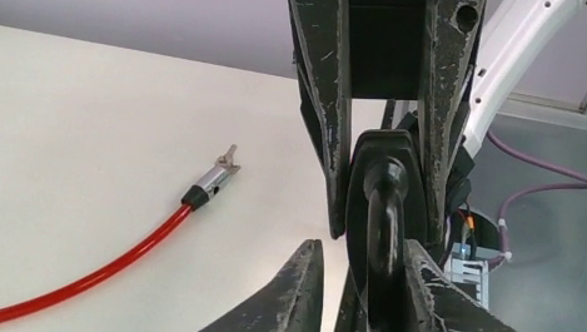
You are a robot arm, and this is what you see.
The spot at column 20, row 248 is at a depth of 575 mm.
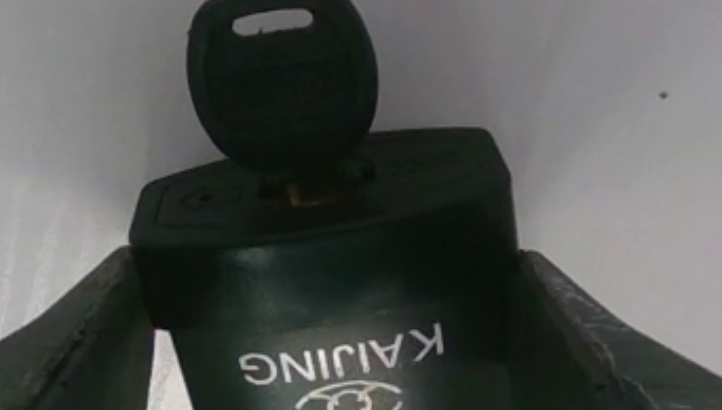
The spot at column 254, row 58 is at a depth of 123 mm.
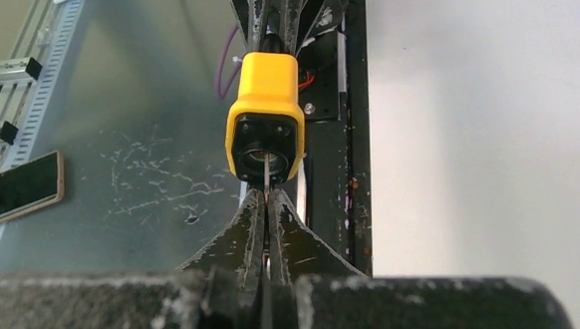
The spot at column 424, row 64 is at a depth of 555 mm.
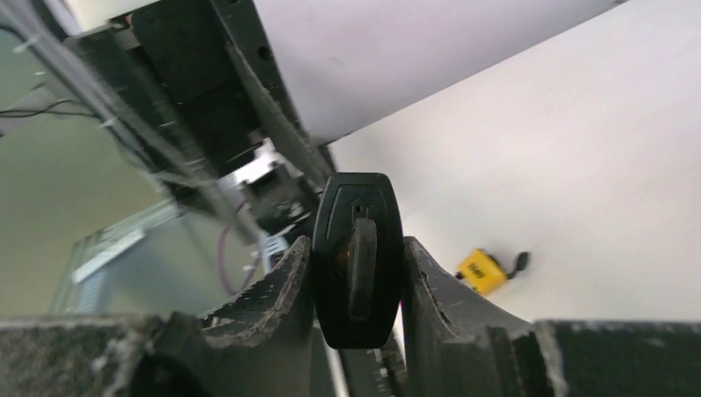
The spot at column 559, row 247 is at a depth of 468 mm.
